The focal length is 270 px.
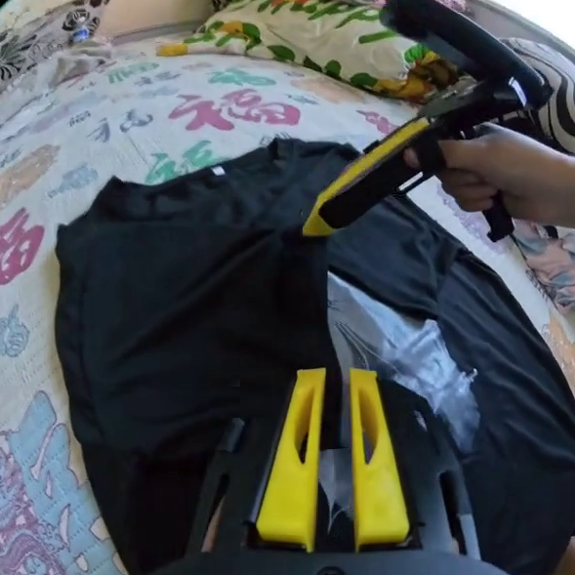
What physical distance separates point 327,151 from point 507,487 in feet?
1.542

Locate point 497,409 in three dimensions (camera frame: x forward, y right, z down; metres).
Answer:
(0.205, 0.214, 0.114)

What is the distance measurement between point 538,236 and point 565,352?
219mm

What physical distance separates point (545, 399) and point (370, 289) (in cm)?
27.2

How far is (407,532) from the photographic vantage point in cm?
4.3

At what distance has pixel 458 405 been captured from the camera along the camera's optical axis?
205 millimetres

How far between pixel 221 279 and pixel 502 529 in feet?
1.146

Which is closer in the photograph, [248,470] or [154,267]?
[248,470]

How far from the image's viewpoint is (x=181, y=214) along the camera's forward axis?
265 millimetres

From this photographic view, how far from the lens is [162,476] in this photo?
14.6 cm

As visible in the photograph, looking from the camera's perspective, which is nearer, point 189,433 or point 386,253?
point 189,433

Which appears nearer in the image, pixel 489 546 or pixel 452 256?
pixel 489 546

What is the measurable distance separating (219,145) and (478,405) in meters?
0.433

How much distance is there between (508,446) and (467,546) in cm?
25.0

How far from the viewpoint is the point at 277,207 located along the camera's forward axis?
288mm

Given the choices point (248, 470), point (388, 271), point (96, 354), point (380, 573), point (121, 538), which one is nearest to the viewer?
point (380, 573)

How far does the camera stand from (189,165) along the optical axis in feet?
1.042

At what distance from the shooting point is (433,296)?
250 mm

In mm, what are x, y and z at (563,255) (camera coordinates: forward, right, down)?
(342, 487, -102)

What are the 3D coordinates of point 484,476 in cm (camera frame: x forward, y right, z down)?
(16.3, 17.9, 16.4)

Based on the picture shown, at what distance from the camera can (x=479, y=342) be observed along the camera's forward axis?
247mm

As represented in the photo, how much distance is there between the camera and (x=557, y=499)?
147mm

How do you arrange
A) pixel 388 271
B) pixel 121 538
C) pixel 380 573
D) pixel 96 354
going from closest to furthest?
pixel 380 573
pixel 121 538
pixel 96 354
pixel 388 271
